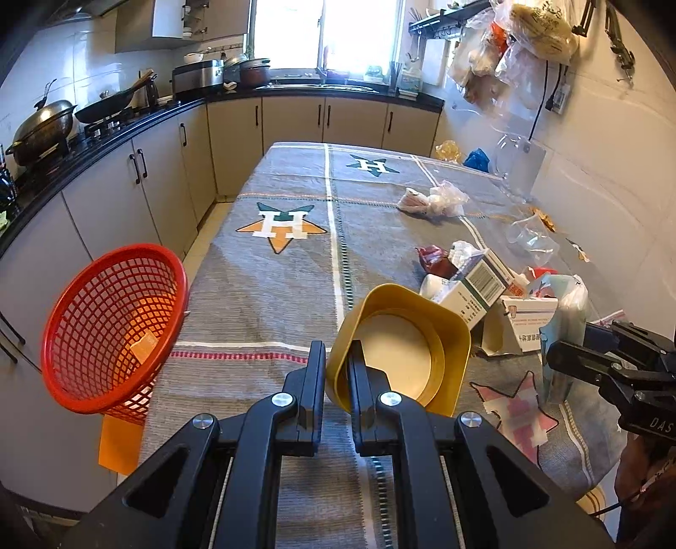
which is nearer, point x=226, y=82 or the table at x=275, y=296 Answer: the table at x=275, y=296
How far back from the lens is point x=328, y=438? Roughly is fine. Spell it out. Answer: fourteen centimetres
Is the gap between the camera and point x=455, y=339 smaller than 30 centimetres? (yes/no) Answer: yes
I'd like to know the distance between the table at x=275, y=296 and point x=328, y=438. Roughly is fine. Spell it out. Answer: thirteen centimetres
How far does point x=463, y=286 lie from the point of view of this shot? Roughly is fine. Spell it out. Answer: eighteen centimetres
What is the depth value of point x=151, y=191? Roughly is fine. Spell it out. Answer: eighty-five centimetres
